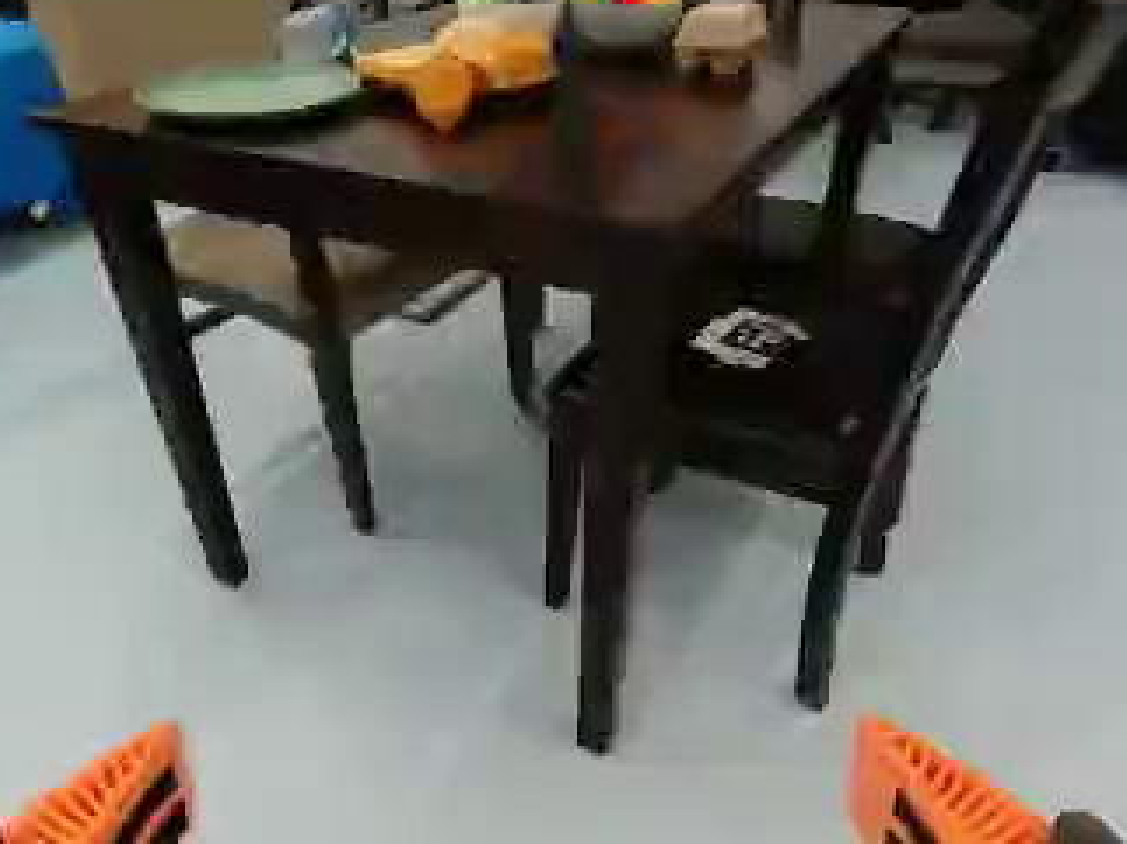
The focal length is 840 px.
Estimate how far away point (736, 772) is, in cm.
112.0
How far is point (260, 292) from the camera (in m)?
1.314
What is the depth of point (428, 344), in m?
2.044
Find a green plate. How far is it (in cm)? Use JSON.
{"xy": [201, 96], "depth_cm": 95.7}
